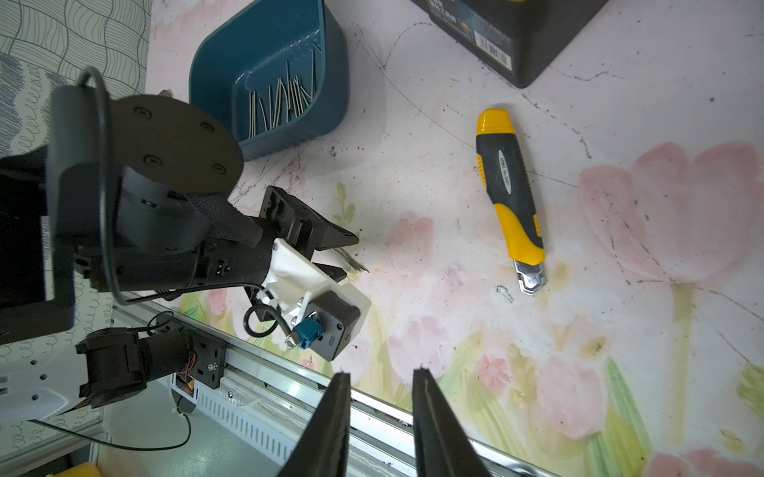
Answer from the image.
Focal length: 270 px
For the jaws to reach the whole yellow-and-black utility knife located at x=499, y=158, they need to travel 105 millimeters to the right, 38 millimeters up and 177 millimeters forward.
